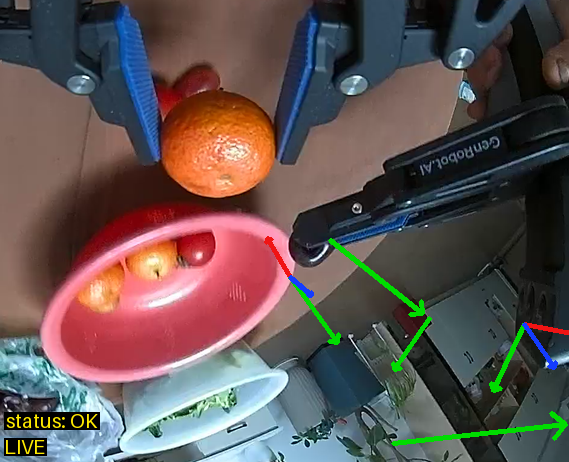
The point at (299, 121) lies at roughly 10 centimeters from the camera.
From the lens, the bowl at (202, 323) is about 33 centimeters away.
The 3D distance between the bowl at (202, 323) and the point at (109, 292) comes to 12 centimeters.
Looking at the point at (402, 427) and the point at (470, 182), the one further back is the point at (402, 427).
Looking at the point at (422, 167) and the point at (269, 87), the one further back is the point at (269, 87).
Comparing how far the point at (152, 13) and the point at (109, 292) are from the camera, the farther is the point at (109, 292).
